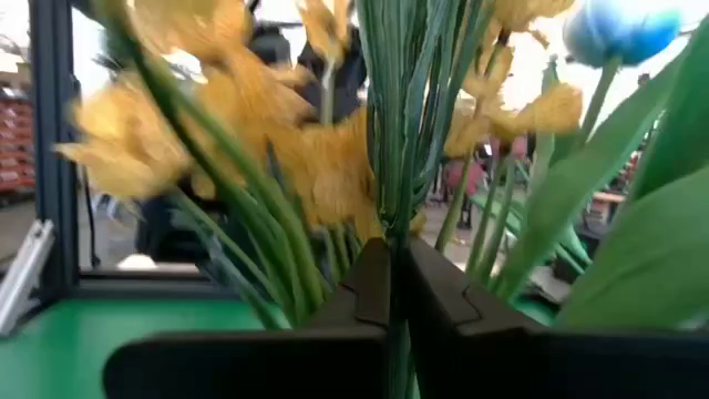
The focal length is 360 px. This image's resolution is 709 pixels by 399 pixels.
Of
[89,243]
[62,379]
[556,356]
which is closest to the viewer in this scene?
[556,356]

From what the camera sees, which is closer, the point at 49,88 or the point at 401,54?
the point at 401,54

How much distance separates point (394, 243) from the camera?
99 millimetres

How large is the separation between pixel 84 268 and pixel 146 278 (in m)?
0.08

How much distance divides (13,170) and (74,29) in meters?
3.71

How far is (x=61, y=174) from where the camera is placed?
18.07 inches

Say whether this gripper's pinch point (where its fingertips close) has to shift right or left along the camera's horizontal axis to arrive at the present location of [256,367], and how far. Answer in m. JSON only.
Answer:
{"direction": "left", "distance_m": 0.020}

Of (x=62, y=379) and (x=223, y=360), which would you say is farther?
(x=62, y=379)

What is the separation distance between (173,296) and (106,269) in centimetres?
12.0

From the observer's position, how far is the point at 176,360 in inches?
1.34

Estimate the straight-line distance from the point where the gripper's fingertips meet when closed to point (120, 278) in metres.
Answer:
0.58

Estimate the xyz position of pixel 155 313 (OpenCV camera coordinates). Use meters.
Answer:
(-0.275, 0.155, 0.491)

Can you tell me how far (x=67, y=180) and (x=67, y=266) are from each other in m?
0.12

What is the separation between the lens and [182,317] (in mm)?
482

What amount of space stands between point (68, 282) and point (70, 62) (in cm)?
29.4

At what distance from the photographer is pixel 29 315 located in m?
0.46

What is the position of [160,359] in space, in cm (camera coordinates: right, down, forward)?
(-1.9, 1.5, 3.4)

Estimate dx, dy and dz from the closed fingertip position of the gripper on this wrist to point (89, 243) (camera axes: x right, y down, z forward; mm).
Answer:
(-400, 44, 411)

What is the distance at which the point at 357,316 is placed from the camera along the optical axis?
62 mm

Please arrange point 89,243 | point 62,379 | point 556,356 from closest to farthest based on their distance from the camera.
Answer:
point 556,356 < point 62,379 < point 89,243

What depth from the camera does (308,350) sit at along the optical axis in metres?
0.03

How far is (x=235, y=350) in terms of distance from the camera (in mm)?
34

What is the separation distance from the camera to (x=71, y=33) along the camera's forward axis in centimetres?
44.5

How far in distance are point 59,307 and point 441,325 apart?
0.61 metres

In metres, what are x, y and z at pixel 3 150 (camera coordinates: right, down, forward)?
(-2.996, -0.434, 3.032)

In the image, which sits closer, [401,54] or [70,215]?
[401,54]

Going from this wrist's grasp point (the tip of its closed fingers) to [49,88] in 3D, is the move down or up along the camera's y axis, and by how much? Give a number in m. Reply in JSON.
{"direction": "up", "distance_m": 0.157}
